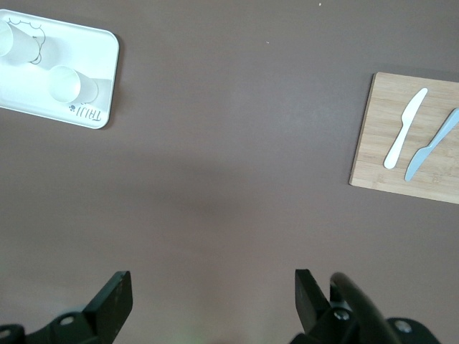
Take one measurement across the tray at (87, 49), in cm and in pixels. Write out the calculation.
Actual span ≈ 22.0 cm
Opposite edges: (43, 116), (63, 22)
Span in the image = √((63 - 43)² + (116 - 22)²) = 96 px
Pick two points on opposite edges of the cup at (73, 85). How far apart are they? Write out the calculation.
Actual span ≈ 7.1 cm
Opposite edges: (73, 69), (73, 102)
Span in the image = 102 - 69 = 33 px
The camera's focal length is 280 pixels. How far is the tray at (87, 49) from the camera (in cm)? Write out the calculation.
Depth = focal length · actual span / span in the image = 280 · 22.0 / 96 = 64.2 cm
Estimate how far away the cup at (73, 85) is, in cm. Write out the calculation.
Depth = focal length · actual span / span in the image = 280 · 7.1 / 33 = 60.2 cm
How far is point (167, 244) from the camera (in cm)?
67.7
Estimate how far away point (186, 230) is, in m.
0.666
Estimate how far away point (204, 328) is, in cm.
69.8
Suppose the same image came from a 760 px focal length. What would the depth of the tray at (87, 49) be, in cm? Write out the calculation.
Depth = focal length · actual span / span in the image = 760 · 22.0 / 96 = 174.2 cm
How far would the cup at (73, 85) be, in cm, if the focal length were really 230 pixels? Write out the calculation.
Depth = focal length · actual span / span in the image = 230 · 7.1 / 33 = 49.5 cm
